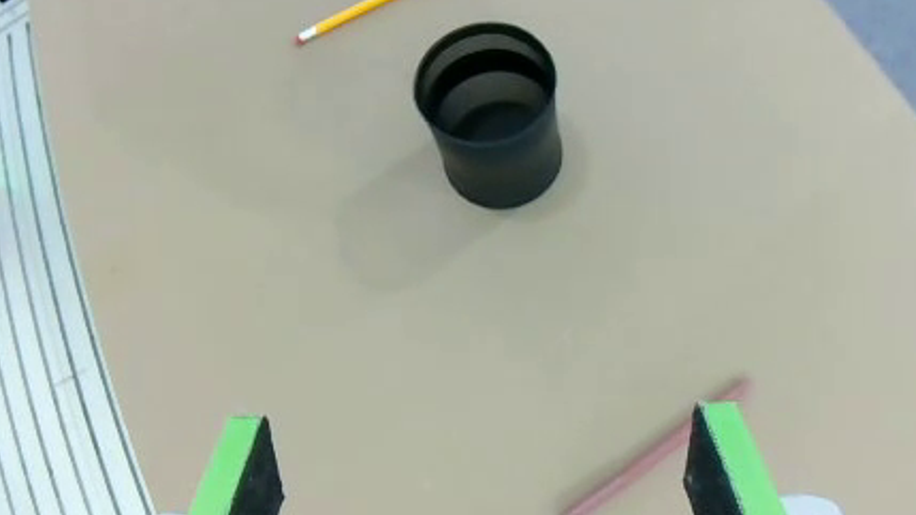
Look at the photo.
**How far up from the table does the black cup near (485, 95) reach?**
I'd say 0.095 m.

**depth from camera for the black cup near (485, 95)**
0.502 m, roughly.

